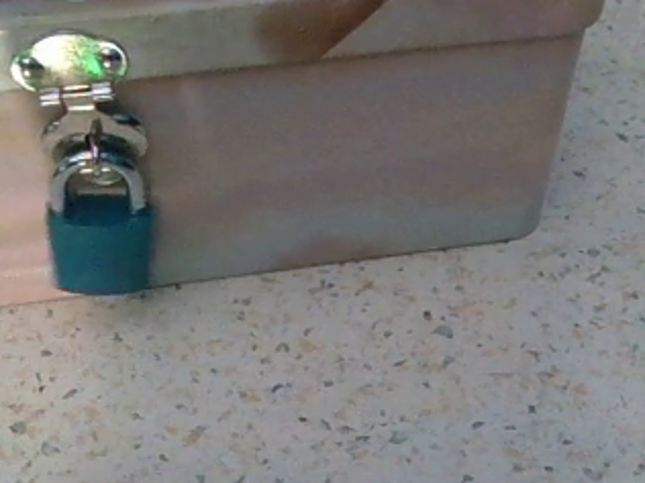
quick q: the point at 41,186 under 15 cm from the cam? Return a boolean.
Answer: False
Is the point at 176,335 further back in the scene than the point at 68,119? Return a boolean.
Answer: True
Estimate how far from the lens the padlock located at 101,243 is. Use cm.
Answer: 19.3 cm.
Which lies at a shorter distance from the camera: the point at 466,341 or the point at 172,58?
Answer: The point at 172,58.
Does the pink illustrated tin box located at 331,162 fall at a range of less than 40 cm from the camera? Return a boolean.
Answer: True
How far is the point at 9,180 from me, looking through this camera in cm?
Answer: 19.2 cm.
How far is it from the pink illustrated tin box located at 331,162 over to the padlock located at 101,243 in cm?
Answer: 5.9 cm.
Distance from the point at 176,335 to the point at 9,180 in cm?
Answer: 5.7 cm.
